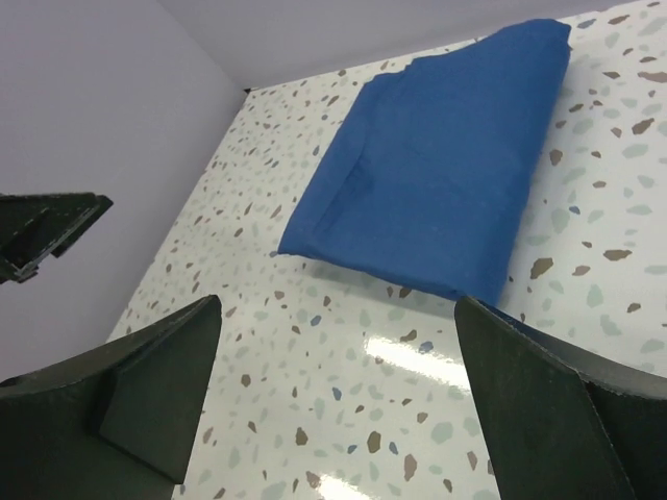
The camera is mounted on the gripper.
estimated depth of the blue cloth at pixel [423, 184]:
403 mm
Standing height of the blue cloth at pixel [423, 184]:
80 mm
